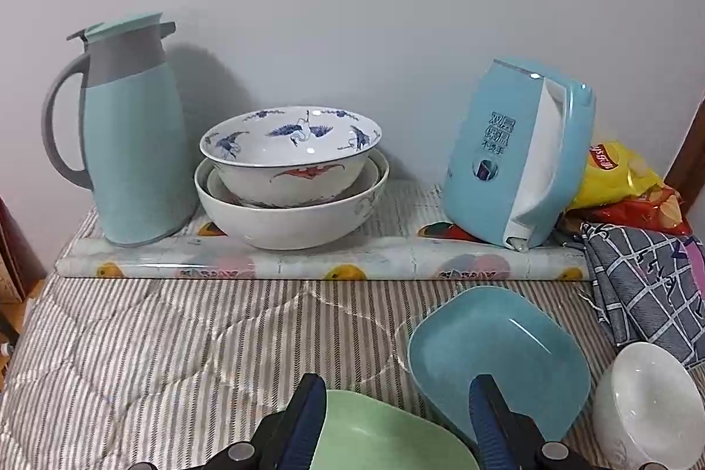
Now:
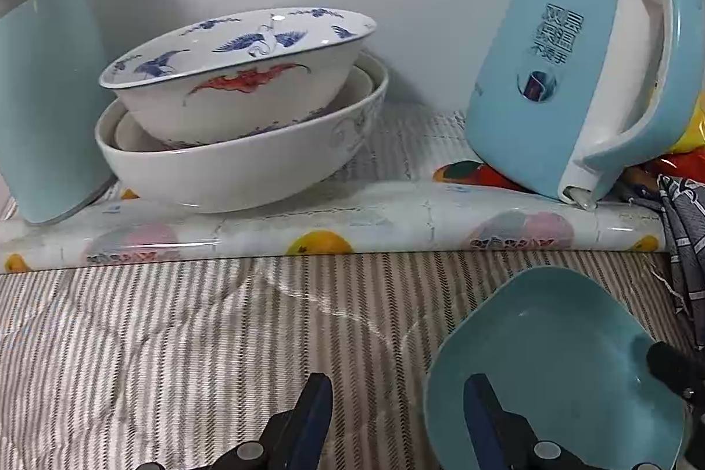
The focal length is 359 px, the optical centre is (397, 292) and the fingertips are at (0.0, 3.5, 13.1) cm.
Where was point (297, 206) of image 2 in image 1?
[330, 249]
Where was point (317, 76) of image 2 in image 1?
[347, 170]
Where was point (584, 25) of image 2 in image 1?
[515, 126]
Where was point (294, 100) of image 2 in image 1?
[333, 184]
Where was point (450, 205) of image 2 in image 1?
[427, 251]
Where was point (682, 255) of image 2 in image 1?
[599, 279]
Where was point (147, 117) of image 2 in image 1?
[234, 182]
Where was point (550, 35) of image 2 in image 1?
[493, 134]
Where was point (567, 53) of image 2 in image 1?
[504, 146]
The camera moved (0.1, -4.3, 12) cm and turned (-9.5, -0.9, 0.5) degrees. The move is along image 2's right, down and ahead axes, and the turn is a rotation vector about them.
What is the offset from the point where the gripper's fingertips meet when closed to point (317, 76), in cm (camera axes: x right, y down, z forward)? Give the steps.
Match in image 1: (347, 170)
Lens distortion: too large to triangulate
Depth ≈ 15.1 cm
Right of the camera ≈ -4.0 cm
Down from the camera ≈ -10.7 cm
From the fingertips = (right, down, depth) - fingertips = (-4.0, -10.7, 15.1) - (0.0, 3.5, 13.1) = (-4.0, -14.2, 2.0) cm
Would closing now pinch that exact spot? no
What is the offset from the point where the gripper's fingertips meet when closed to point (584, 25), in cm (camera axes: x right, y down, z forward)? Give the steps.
Match in image 1: (515, 126)
Lens distortion: too large to triangulate
Depth ≈ 15.2 cm
Right of the camera ≈ 11.5 cm
Down from the camera ≈ -16.5 cm
From the fingertips = (right, down, depth) - fingertips = (11.5, -16.5, 15.2) - (0.0, 3.5, 13.1) = (11.5, -20.0, 2.1) cm
Would closing now pinch that exact spot? no
